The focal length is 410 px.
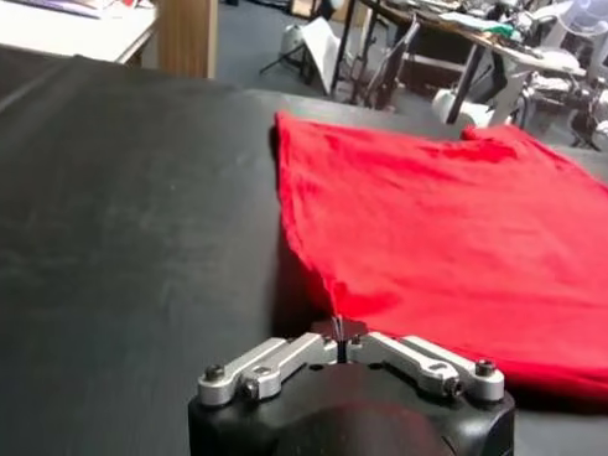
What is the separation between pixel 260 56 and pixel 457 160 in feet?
11.378

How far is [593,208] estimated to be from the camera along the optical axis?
1.675 feet

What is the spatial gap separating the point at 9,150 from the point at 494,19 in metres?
2.985

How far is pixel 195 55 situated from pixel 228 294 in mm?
899

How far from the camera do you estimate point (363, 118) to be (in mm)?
613

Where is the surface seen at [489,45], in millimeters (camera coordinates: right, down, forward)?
(751, -737, 1604)

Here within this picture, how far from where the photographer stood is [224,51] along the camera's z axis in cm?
352.5

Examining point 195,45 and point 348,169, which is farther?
point 195,45

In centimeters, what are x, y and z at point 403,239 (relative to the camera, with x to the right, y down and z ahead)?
(9.2, 1.1, 37.3)

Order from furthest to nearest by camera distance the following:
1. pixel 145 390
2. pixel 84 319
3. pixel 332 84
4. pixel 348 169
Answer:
pixel 332 84
pixel 348 169
pixel 84 319
pixel 145 390

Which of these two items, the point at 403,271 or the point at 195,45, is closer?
the point at 403,271

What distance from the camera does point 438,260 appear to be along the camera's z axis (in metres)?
0.358

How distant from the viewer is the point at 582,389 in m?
0.266

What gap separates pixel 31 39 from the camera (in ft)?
2.014

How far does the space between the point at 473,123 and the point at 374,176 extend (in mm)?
2546

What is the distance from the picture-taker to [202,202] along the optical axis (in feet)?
1.193

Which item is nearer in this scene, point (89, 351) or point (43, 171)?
point (89, 351)

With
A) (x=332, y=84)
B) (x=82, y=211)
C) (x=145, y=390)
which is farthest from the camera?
(x=332, y=84)

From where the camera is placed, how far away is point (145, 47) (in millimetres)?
1072

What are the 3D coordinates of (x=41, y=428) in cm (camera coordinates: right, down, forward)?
(-12.5, 9.5, 19.7)

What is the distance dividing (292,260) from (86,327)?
5.86 inches

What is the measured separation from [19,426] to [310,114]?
1.592 feet

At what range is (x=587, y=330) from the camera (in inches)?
12.58
